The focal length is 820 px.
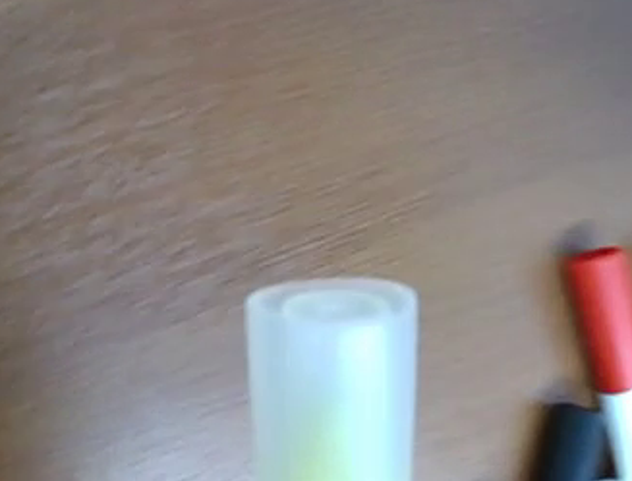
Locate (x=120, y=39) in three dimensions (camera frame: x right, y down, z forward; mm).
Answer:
(-41, -43, 166)

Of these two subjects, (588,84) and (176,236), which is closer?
(176,236)

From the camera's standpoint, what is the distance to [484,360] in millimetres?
200

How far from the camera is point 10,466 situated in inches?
5.79

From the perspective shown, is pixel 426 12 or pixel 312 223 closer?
pixel 312 223

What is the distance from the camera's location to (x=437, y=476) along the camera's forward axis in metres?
0.191

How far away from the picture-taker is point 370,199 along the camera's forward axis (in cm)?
18.9

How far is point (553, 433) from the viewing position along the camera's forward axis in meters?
0.203

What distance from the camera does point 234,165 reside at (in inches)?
6.89

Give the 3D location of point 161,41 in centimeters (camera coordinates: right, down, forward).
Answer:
(-3.3, -4.3, 17.0)

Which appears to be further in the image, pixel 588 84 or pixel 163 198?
pixel 588 84

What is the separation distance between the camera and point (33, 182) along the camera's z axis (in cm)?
15.5

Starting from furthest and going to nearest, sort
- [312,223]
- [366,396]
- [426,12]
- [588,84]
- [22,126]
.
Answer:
[588,84] → [426,12] → [312,223] → [22,126] → [366,396]

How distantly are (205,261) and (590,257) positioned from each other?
0.340 ft

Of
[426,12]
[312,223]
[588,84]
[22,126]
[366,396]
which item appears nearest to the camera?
[366,396]

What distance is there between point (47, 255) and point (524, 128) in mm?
128

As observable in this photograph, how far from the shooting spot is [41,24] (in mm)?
158

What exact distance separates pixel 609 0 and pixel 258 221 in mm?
140

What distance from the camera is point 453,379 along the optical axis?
195mm

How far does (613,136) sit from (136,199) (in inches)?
5.62

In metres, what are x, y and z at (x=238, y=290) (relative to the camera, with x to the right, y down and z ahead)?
(-0.016, 0.011, 0.173)

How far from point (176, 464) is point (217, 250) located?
0.149 ft

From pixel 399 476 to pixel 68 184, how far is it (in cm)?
10.9
